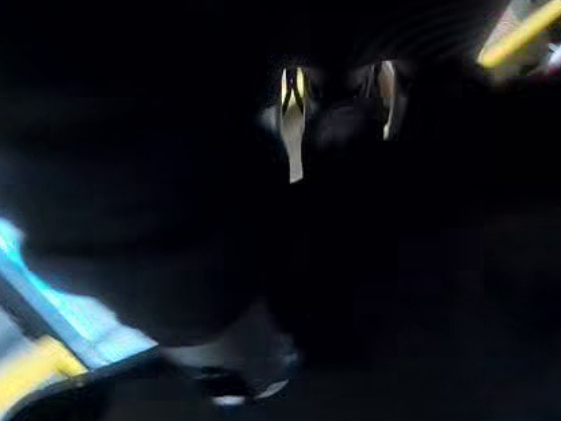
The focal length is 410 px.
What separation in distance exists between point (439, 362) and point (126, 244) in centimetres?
7.8

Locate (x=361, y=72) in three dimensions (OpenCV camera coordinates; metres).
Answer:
(0.018, -0.029, 0.092)

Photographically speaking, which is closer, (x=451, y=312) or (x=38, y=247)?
(x=38, y=247)

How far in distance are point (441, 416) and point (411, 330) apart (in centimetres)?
2.2

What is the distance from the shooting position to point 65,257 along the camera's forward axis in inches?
2.60

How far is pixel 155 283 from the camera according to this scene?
0.243ft

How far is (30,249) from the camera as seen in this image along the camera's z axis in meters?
0.064

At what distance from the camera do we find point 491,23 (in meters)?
0.073

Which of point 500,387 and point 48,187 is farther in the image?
point 500,387

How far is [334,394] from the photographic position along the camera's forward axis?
105 mm

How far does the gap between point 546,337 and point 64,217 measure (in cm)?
10.1

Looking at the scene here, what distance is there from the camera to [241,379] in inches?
4.11

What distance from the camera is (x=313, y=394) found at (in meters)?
0.108

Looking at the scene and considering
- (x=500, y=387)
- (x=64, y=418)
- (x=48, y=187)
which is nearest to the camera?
(x=48, y=187)

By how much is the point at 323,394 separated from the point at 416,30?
0.292 feet

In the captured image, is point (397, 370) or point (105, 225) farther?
point (397, 370)

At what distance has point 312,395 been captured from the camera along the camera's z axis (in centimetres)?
10.8

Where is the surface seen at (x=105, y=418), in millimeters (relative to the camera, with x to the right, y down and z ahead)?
(-65, 77, 145)

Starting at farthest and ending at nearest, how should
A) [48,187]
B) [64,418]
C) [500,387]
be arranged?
[64,418] > [500,387] > [48,187]

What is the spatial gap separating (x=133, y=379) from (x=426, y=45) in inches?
5.38

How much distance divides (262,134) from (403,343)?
68 mm

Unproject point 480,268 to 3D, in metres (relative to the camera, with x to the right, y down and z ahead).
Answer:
(0.051, 0.015, 0.100)

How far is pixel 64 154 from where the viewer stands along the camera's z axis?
5.6cm
